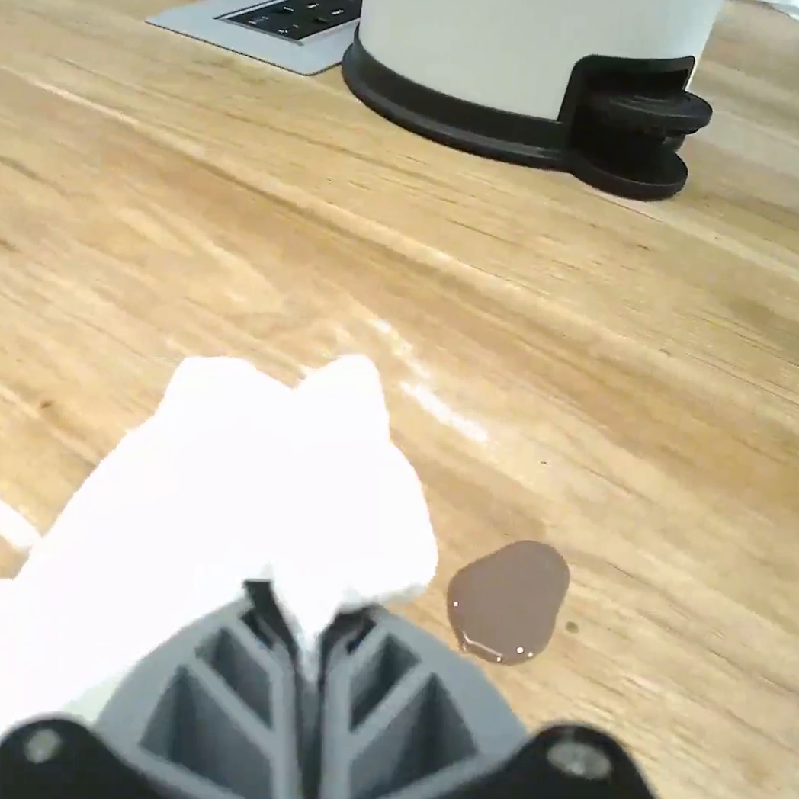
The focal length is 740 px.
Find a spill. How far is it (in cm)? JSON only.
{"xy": [503, 602], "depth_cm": 16.6}
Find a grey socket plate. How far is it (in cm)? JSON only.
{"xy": [198, 19], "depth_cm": 42.4}
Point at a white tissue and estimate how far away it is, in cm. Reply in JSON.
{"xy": [252, 476], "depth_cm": 12.1}
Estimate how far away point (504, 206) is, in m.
0.295
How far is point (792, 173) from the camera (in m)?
0.358
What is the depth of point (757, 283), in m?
0.276
